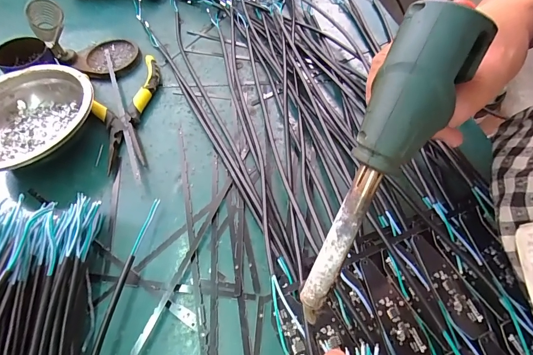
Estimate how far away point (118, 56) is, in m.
0.400
